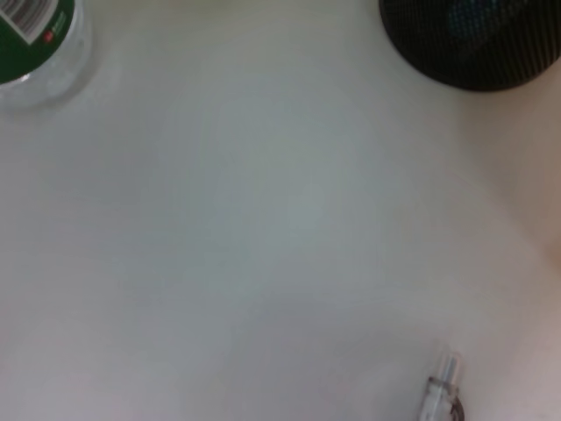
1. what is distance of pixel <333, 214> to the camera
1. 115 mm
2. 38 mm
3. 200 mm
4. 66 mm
3.
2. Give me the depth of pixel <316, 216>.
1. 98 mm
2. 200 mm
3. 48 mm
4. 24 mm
2.
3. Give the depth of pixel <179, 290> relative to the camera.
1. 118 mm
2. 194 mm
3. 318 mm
2.
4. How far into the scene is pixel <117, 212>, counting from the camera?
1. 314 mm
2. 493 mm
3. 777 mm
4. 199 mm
4.
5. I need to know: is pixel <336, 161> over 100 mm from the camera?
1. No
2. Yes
2.
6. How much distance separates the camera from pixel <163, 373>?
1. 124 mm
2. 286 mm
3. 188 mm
3.
